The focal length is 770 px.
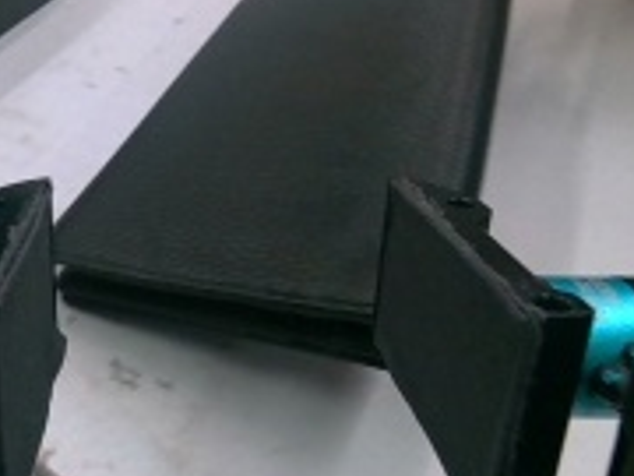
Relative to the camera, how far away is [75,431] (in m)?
0.164

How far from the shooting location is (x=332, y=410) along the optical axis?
18.5cm

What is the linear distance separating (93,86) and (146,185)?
2.85 inches

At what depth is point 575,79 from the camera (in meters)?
0.318

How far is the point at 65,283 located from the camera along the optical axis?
18.5 cm

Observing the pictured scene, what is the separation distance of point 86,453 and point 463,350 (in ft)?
0.331

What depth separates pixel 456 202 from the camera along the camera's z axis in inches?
4.31

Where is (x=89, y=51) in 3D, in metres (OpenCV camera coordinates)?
(-0.082, -0.068, 0.268)

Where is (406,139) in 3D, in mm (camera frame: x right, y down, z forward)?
(22, -25, 206)

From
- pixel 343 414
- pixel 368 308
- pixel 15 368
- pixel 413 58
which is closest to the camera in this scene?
pixel 15 368

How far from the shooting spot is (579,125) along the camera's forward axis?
295mm

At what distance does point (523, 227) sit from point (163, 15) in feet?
0.505

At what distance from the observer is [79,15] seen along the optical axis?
285 millimetres

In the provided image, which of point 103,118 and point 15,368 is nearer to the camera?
point 15,368

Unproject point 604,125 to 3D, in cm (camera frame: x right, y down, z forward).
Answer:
(9.9, -4.0, 29.8)

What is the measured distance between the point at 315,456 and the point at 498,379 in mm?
97

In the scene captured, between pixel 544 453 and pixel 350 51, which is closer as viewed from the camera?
pixel 544 453

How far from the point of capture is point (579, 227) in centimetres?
25.4

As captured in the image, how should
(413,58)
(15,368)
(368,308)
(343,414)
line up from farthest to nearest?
(413,58) → (343,414) → (368,308) → (15,368)

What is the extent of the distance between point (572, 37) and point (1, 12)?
23.0cm

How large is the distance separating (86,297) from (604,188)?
0.568 feet

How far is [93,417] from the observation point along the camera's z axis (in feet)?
0.549

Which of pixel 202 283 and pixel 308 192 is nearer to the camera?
pixel 202 283
